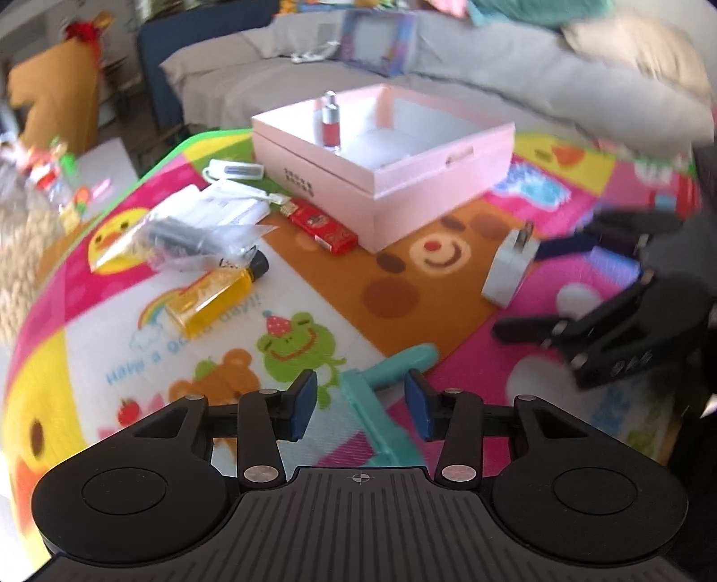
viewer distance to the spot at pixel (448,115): 0.343 metres
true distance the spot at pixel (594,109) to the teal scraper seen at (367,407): 1.013 metres
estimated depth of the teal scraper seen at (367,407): 0.157 metres
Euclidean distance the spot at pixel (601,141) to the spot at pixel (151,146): 1.912 metres
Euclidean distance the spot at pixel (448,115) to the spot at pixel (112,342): 0.405 metres
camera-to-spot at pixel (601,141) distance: 0.576 metres
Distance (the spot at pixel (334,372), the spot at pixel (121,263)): 0.231 metres
